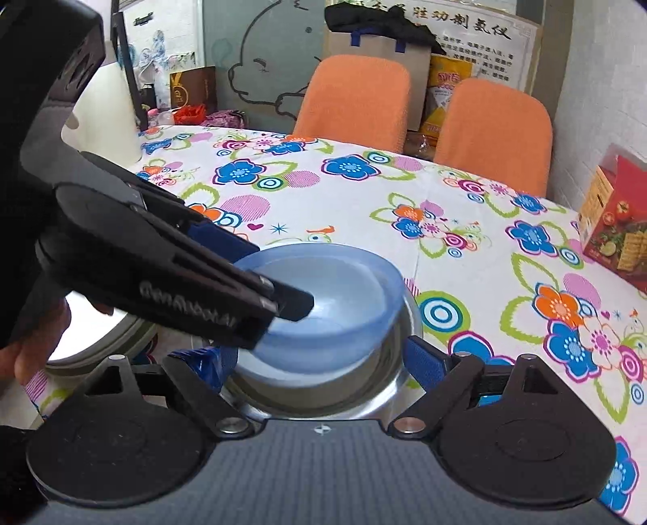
Q1. What's the camera's distance to the shiny steel bowl at (364, 384) in centimeters?
A1. approximately 14.2 centimeters

Q2. Along the viewing direction, how far away is pixel (496, 335) in centimeters?
A2. approximately 22.6 centimeters

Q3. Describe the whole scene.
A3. A black gripper with blue pads reaches over a table covered by a white cloth with a colourful floral print, holding a translucent blue bowl above a shiny metal one. Two orange chairs stand on the far side, with bags and boxes behind them. Part of a person's hand shows at the left edge.

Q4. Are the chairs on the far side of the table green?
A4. No, the chairs on the far side of the table are orange.

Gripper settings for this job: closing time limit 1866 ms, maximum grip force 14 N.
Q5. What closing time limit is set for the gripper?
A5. The gripper's closing time limit is set to 1866 ms.

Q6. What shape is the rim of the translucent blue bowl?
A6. The rim of the translucent blue bowl is round.

